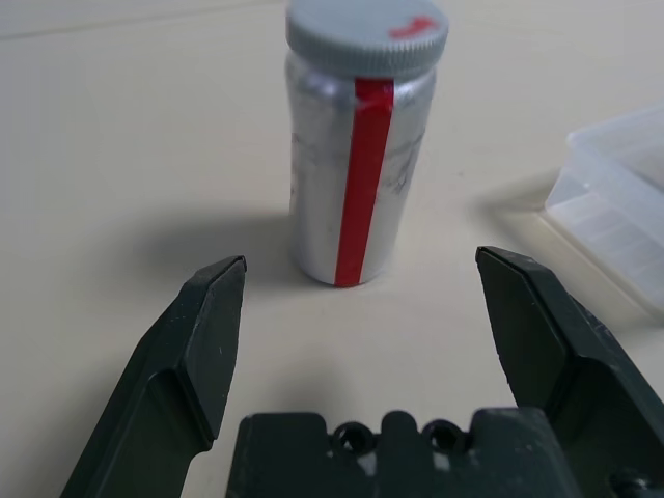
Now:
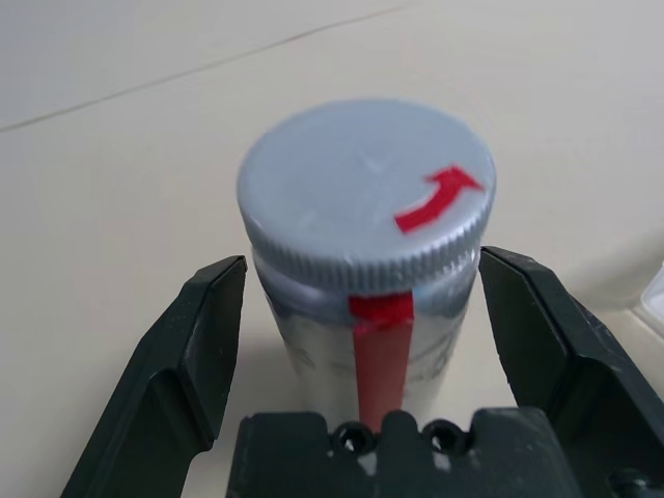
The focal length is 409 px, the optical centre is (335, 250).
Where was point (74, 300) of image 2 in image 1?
[78, 188]
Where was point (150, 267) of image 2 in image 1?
[150, 169]
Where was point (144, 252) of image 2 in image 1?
[143, 158]
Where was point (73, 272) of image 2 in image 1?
[75, 167]
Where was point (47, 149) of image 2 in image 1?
[40, 67]
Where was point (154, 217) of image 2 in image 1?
[151, 132]
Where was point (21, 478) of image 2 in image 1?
[41, 311]
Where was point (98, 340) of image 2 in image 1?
[103, 219]
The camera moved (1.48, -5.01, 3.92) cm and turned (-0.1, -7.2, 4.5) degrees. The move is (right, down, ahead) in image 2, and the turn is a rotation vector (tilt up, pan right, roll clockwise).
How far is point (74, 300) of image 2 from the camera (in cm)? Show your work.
Same point in image 1: (78, 188)
Lens distortion: small
With the camera's turn undone = (78, 188) rotated by (0.1, 7.2, -4.5) degrees = (141, 209)
Parallax in y = 209 − 300 = -91 px
Pixels from centre = 209 − 250 = -41 px
Depth = (focal length × move down − pixels from centre × move ahead) / parallax = (409 × (-5.01) − (-41) × 3.92) / (-91) = (-2049.09 − (-160.72)) / (-91) = -1888.37 / (-91) = 20.8 cm
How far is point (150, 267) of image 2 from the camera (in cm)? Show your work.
Same point in image 1: (150, 169)
Lens distortion: small
With the camera's turn undone = (150, 169) rotated by (0.1, 7.2, -4.5) degrees = (203, 184)
Parallax in y = 184 − 267 = -83 px
Pixels from centre = 184 − 250 = -66 px
Depth = (focal length × move down − pixels from centre × move ahead) / parallax = (409 × (-5.01) − (-66) × 3.92) / (-83) = (-2049.09 − (-258.72)) / (-83) = -1790.37 / (-83) = 21.6 cm
